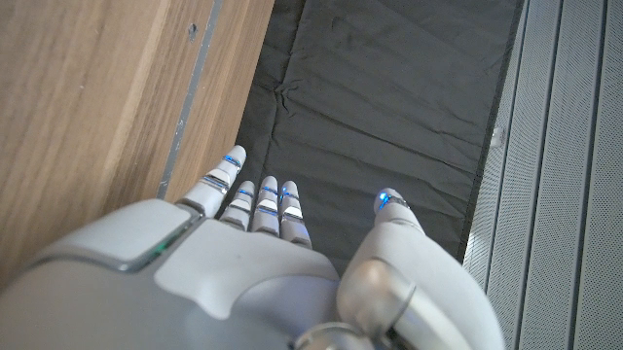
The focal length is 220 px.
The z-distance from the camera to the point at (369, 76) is 70.6 cm.
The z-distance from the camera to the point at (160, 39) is 16.8 cm.
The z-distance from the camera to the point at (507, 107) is 149.7 cm.
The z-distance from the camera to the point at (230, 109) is 39.8 cm.
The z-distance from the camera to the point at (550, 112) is 126.0 cm.
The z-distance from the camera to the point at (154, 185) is 21.2 cm.
